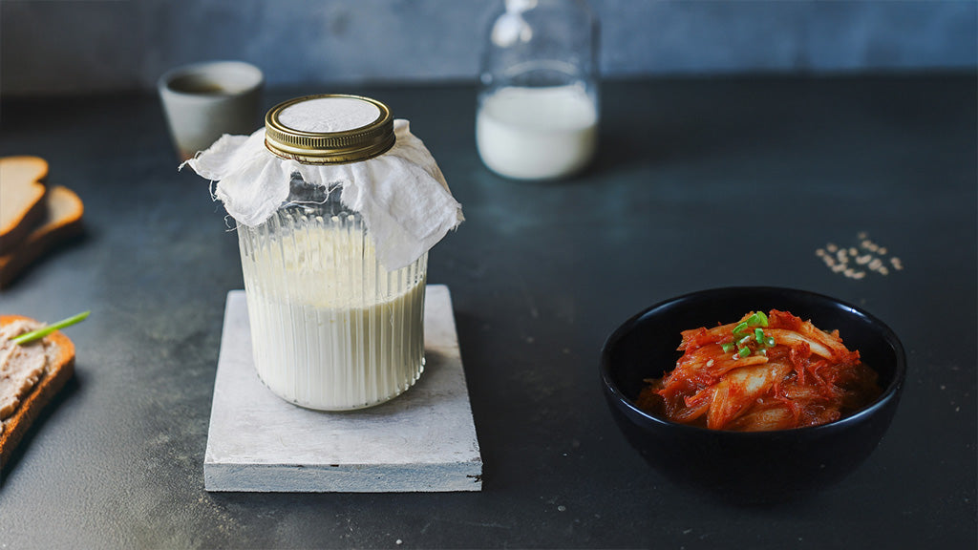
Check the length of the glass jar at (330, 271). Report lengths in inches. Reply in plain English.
Maybe 6.3 in.
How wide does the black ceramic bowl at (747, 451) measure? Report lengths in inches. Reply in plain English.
I'd say 5.5 in.
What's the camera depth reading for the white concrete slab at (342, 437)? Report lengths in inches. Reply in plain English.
Its depth is about 29.6 in.
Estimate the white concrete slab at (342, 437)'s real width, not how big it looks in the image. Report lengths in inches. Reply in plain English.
5.4 in or so.
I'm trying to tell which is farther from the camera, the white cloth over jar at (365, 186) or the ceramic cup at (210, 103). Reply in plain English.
The more distant is the ceramic cup.
